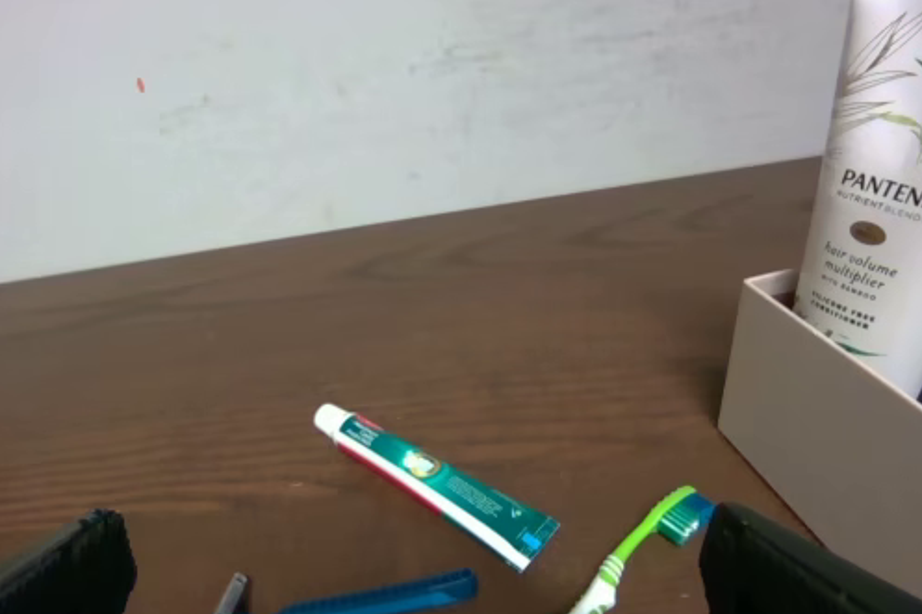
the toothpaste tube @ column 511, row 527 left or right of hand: right
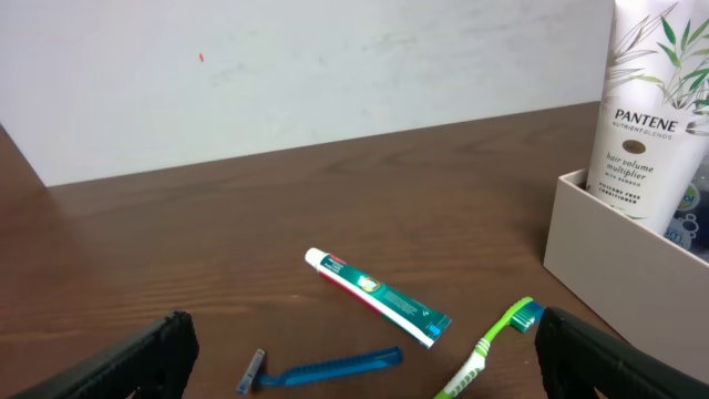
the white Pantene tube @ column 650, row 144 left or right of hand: right
